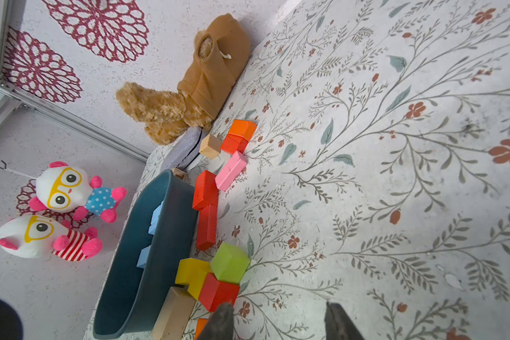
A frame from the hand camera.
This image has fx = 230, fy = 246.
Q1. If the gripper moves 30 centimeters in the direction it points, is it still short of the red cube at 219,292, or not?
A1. No

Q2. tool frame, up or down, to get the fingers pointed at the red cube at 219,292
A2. It's down.

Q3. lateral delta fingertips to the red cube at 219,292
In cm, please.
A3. Roughly 6.8 centimeters to the left.

